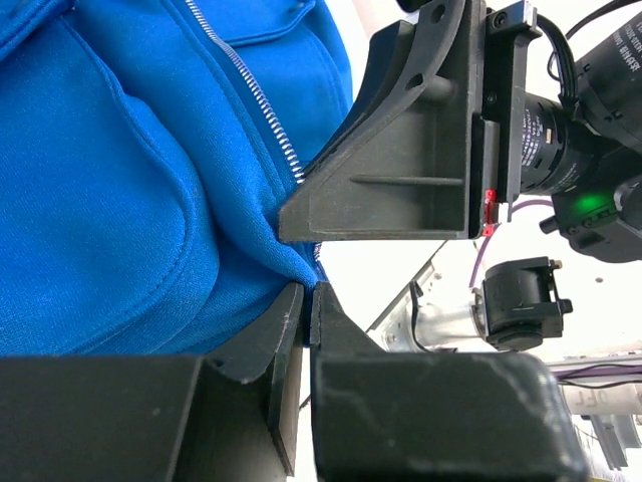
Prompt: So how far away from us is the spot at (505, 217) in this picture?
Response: The depth is 163 mm.

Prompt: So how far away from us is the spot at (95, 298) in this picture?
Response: The depth is 119 mm.

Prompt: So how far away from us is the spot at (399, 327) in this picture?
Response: The depth is 454 mm.

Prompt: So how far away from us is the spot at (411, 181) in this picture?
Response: The depth is 155 mm.

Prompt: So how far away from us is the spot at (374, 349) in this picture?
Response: The depth is 82 mm.

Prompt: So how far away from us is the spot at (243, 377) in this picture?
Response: The depth is 65 mm.

